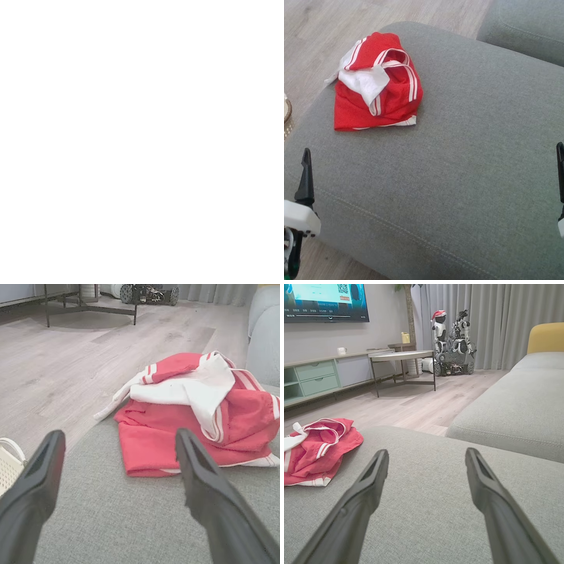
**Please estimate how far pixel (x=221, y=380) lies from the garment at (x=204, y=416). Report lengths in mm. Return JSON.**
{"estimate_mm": 59}

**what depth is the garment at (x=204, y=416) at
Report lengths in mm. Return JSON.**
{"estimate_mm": 280}

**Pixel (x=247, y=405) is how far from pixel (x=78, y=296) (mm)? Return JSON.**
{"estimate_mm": 2846}

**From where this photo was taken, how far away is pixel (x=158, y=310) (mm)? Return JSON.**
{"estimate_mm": 2866}

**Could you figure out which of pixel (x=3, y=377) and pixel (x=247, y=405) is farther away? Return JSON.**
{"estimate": "pixel (x=3, y=377)"}

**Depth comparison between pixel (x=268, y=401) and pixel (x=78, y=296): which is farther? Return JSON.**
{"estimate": "pixel (x=78, y=296)"}

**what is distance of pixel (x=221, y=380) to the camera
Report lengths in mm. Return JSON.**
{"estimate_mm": 313}

